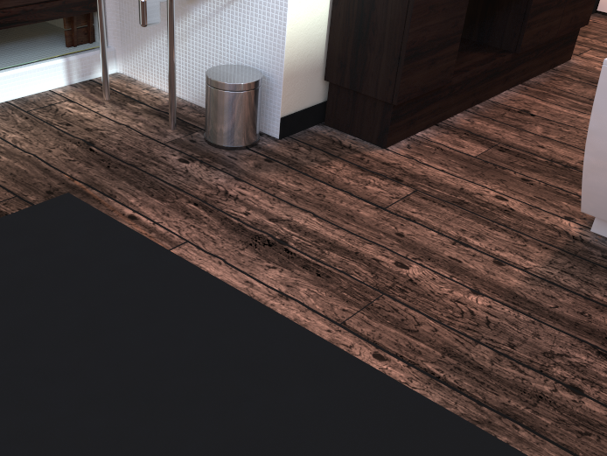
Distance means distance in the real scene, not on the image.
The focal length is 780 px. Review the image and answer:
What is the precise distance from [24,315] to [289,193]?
76.5 inches

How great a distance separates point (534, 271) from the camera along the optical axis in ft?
7.96

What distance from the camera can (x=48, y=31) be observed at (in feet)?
10.9

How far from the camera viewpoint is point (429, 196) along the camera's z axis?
2807 millimetres

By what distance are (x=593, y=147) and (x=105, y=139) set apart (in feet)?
5.87

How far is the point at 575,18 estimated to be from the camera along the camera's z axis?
4060 millimetres

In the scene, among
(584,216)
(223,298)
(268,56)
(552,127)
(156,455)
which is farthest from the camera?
(552,127)

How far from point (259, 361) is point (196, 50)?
2637mm

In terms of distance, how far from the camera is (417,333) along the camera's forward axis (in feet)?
6.96

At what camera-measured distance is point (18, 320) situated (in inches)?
32.4

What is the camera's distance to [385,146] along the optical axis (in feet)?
10.3

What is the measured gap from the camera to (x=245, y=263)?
2.35 metres

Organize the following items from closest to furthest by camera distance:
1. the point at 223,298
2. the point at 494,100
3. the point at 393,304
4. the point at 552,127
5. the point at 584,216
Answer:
the point at 223,298 → the point at 393,304 → the point at 584,216 → the point at 552,127 → the point at 494,100

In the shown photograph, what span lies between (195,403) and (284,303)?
146cm

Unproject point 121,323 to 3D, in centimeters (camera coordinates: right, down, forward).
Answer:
(-20, 10, 83)

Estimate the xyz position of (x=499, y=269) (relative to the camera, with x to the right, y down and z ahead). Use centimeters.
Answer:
(61, 13, 243)

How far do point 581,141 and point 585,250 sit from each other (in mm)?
946

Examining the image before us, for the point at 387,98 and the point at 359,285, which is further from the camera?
the point at 387,98

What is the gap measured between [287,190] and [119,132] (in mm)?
786

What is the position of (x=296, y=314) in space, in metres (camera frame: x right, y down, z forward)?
(-0.02, 0.24, 2.16)

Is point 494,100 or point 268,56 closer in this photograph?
point 268,56

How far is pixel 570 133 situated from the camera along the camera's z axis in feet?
11.2

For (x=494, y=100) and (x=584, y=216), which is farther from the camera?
(x=494, y=100)
